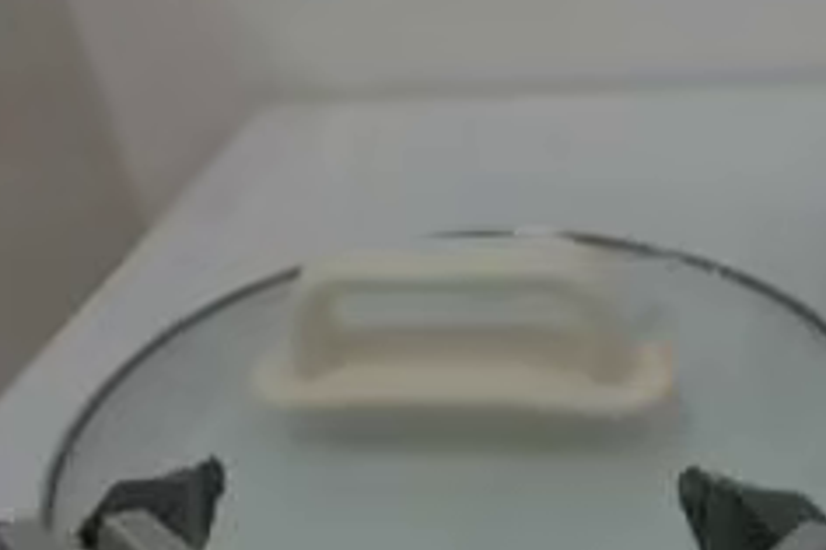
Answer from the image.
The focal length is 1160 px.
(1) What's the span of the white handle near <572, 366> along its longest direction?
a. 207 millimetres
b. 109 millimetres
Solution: b
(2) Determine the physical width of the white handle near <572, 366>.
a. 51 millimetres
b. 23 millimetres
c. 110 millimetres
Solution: a
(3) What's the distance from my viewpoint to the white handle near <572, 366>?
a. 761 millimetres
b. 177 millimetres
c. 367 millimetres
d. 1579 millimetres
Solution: c
